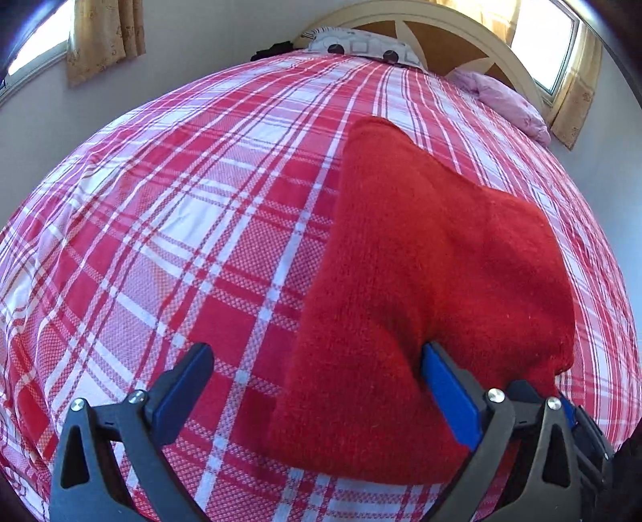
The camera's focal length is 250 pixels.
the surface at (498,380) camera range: 92 millimetres
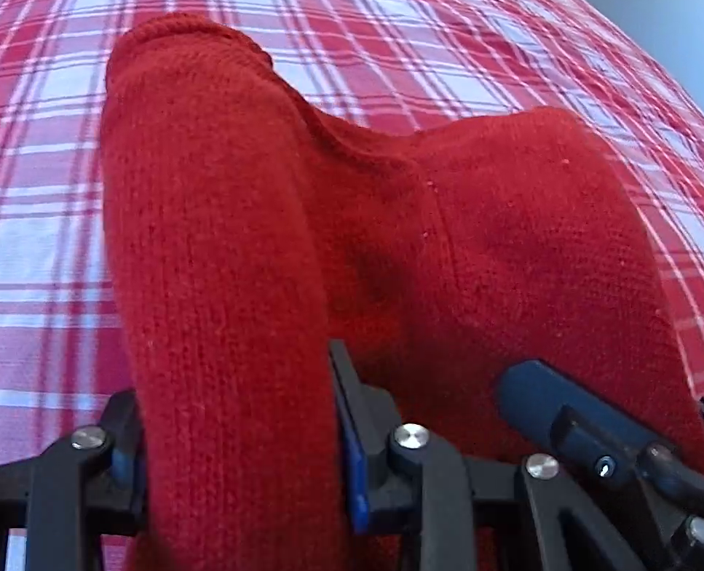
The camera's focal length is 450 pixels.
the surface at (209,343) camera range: 76 millimetres
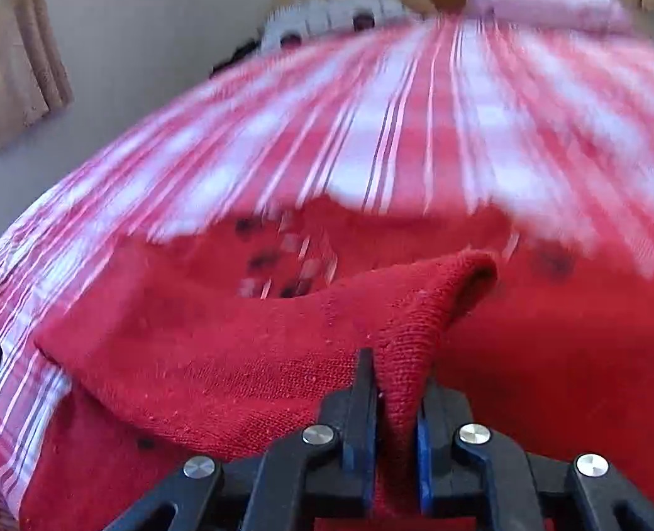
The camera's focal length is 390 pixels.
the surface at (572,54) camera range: 677 millimetres
